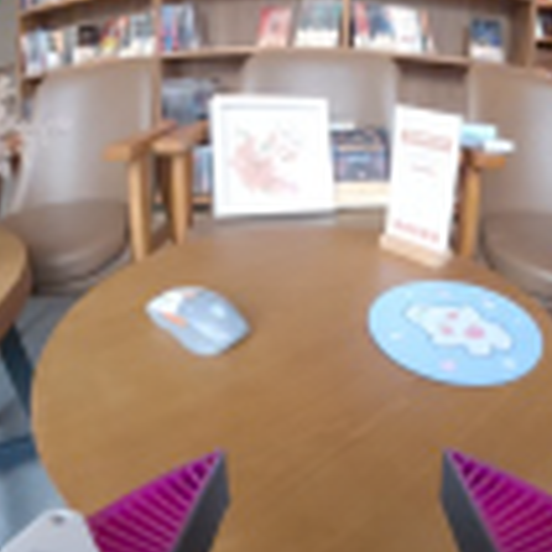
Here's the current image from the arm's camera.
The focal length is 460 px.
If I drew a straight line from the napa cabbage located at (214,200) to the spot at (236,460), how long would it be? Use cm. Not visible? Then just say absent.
absent

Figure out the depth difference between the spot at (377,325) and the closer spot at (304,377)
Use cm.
6.8

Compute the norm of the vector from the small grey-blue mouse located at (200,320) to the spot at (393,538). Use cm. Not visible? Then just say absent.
28.3

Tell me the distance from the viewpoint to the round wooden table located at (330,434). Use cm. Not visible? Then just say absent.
36.0

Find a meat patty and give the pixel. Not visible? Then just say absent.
absent

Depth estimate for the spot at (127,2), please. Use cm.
197.6

